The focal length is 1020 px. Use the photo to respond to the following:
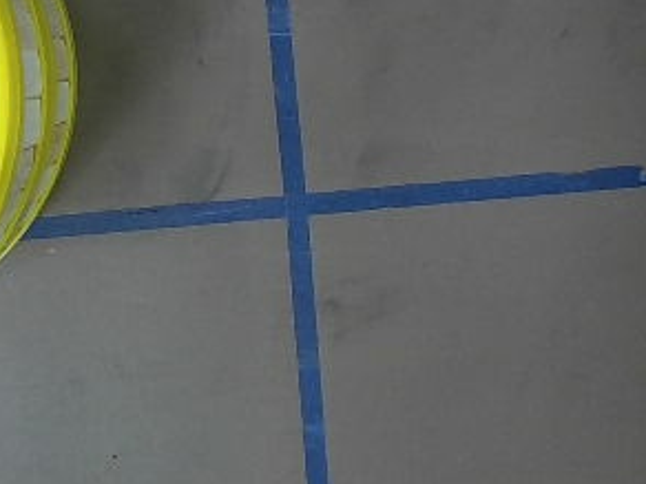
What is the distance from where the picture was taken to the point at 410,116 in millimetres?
455

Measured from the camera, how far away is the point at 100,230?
1.494ft

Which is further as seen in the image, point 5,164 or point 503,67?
point 503,67

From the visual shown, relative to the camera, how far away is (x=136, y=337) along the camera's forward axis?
466mm

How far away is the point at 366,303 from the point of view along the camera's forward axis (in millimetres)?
469

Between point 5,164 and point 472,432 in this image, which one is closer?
point 5,164

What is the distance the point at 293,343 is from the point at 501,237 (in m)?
0.105

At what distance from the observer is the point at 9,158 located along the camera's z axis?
33.0cm

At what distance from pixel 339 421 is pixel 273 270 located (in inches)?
3.00

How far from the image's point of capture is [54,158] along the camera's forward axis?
414 millimetres

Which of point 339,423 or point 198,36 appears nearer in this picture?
point 198,36

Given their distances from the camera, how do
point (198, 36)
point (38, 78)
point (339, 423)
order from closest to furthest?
point (38, 78) → point (198, 36) → point (339, 423)

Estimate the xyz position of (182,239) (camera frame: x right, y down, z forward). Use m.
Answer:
(-0.063, -0.001, 0.459)

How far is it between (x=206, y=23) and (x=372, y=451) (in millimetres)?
209

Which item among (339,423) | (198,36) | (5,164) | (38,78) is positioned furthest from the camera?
(339,423)

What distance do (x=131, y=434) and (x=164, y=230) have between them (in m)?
0.096

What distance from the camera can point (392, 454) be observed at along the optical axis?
1.586 feet

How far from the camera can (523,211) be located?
0.466 meters

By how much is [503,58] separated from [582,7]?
4.1 centimetres

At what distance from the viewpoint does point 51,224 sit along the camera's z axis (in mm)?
453

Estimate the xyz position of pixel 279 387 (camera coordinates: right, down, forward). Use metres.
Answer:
(-0.020, 0.066, 0.474)

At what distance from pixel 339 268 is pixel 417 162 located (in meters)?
0.059

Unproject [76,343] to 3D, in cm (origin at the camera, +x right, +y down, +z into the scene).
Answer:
(-11.2, 4.6, 46.5)
